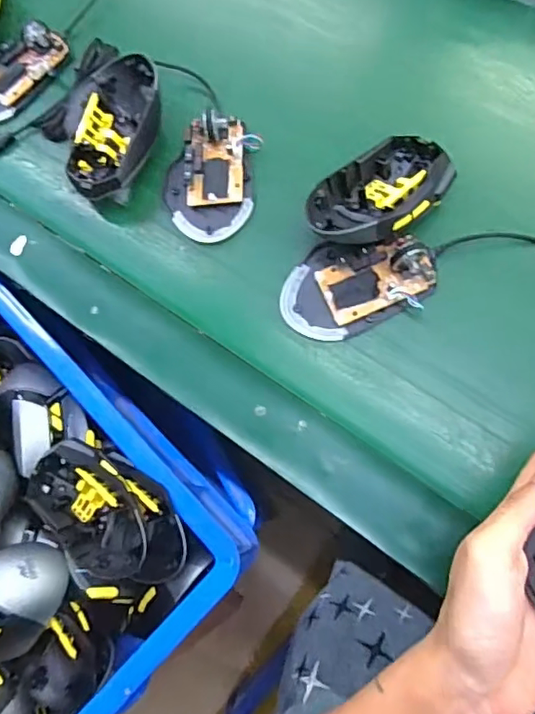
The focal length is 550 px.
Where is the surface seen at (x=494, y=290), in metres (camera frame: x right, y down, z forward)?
(0.163, -0.048, 0.387)

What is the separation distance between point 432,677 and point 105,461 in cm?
28.9

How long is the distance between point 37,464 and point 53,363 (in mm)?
89

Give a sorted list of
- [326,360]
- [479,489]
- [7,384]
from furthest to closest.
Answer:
[7,384]
[326,360]
[479,489]

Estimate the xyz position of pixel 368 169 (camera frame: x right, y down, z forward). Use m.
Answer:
(0.076, -0.141, 0.404)

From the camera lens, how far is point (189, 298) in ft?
1.399

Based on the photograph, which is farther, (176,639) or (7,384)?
(7,384)

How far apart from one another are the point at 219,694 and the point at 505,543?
90.2 centimetres

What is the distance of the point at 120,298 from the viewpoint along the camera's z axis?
43.5cm

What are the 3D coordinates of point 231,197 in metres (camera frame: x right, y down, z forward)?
(-0.028, -0.125, 0.427)

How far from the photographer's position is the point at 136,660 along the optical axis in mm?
423

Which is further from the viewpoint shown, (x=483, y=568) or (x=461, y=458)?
(x=461, y=458)

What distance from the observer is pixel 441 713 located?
0.276m

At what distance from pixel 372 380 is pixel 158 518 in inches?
9.10

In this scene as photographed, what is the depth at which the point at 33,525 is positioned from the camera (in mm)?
479

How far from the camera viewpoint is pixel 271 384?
397 millimetres

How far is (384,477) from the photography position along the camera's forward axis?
1.221 ft

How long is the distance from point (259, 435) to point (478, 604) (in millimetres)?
170

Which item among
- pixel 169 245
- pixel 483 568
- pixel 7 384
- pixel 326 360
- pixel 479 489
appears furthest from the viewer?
pixel 7 384

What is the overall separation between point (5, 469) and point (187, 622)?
20.1 cm

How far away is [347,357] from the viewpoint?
1.286ft

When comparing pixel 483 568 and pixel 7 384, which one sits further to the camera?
pixel 7 384

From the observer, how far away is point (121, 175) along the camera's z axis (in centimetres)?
41.9
